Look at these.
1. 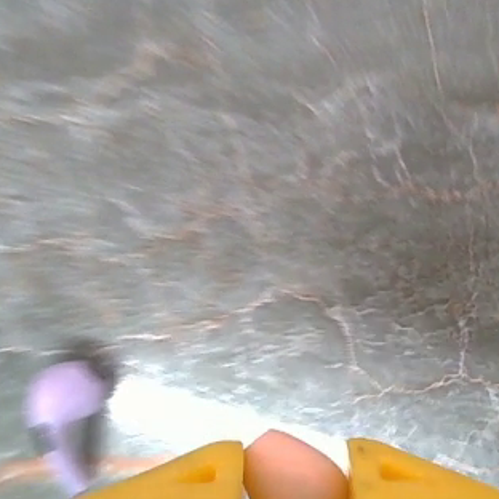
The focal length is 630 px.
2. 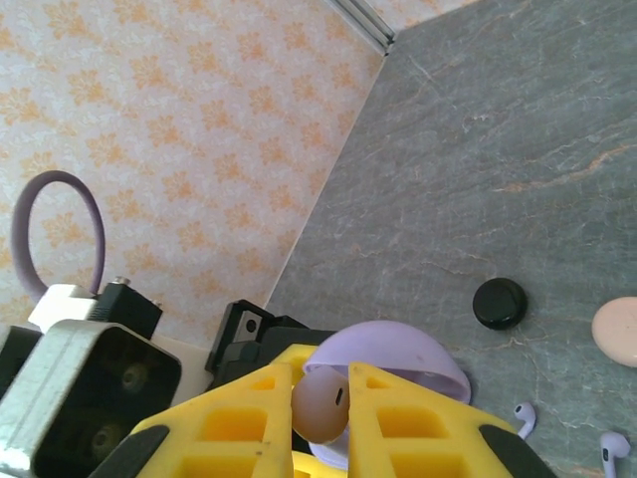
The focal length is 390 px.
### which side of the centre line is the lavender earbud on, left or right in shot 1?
left

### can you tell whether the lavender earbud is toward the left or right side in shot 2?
right

